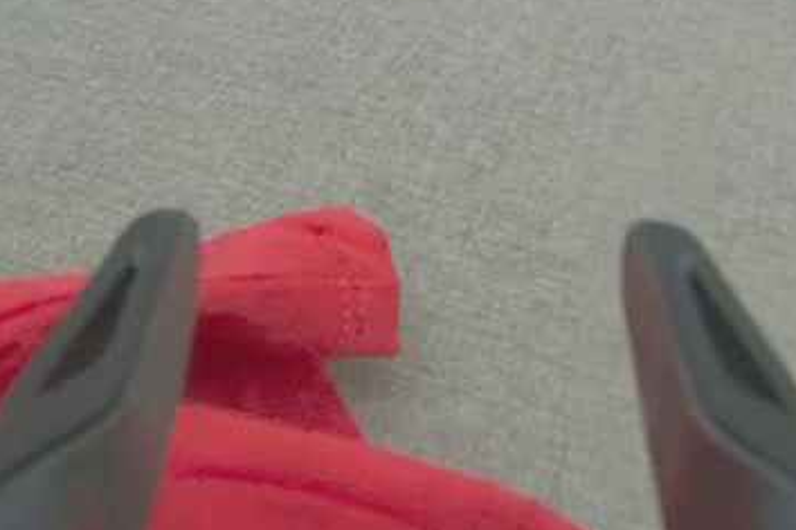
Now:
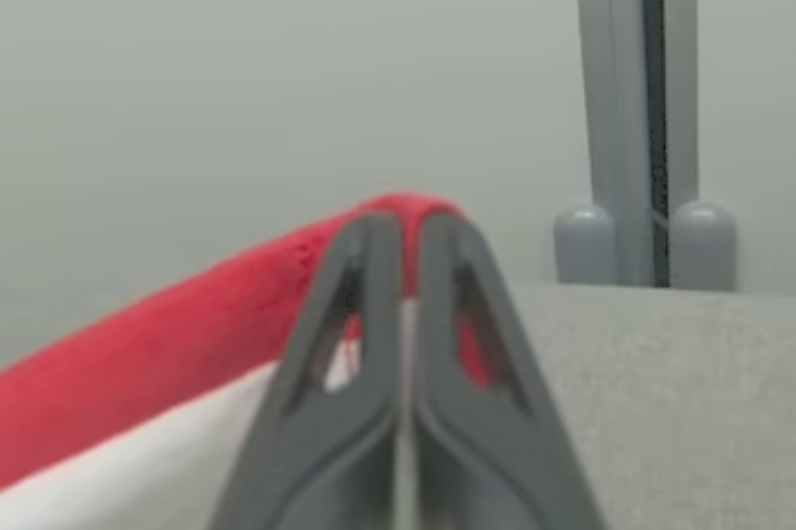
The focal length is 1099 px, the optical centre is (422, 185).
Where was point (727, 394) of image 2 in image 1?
[775, 90]
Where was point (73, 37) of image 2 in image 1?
out of view
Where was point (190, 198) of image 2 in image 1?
out of view
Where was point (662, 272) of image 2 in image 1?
out of view
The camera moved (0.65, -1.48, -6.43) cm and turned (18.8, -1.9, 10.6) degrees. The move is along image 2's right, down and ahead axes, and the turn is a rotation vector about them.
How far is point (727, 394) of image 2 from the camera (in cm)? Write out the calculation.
In image 1: (775, 90)
Lens distortion: small
With the camera's turn undone = (775, 90) rotated by (-18.8, 1.9, -10.6) degrees = (832, 385)
Parallax in x = 832 - 727 = 105 px
Pixels from centre = 832 - 422 = 410 px
Depth = (focal length · move right - pixels from centre · move ahead) / parallax = (1099 · 0.65 - 410 · (-6.43)) / 105 = (714.35 - (-2636.3)) / 105 = 3350.65 / 105 = 31.9 cm
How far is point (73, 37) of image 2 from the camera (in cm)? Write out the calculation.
In image 1: out of view, so can't triangulate
Depth by eye ≈ 72.2 cm
